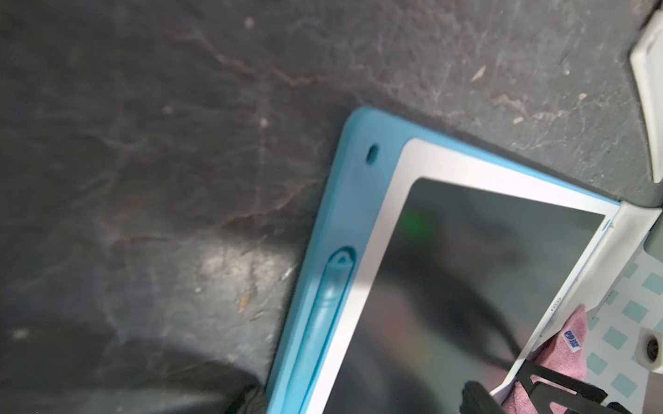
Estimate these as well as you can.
(1) Which is the more faraway one, point (585, 181) or point (643, 39)?
Solution: point (585, 181)
(2) Which is at a greater distance from the camera, point (426, 126) or point (150, 100)?
Solution: point (426, 126)
(3) Distance of point (209, 202) from the lens? I need it in mm.
Solution: 65
(4) I'm checking: point (532, 118) further than 200 mm from the camera?
Solution: No
(5) How far from point (643, 39) is point (377, 74)? I need it in mm.
Solution: 127
(6) I'd like to know the distance between point (585, 181) and point (209, 202). I need it in mm.
Solution: 171
(7) Estimate the true distance between point (150, 100) and point (426, 126). I need it in mm.
Solution: 62
(8) Find the depth of point (377, 74). I need it in mm.
Solution: 70
